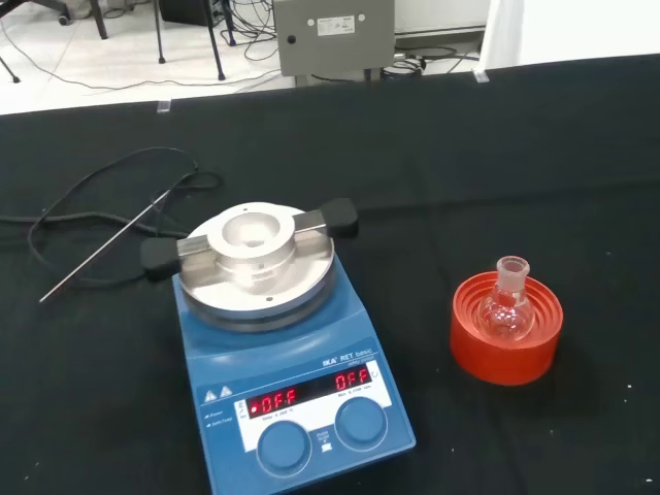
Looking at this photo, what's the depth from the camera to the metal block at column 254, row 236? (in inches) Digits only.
22
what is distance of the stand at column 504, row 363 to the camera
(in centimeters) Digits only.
54
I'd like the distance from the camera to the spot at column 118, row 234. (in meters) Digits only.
0.74
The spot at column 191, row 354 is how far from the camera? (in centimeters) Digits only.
52
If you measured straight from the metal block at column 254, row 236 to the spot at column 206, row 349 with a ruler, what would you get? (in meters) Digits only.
0.11
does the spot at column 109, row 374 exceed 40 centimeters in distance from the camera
yes
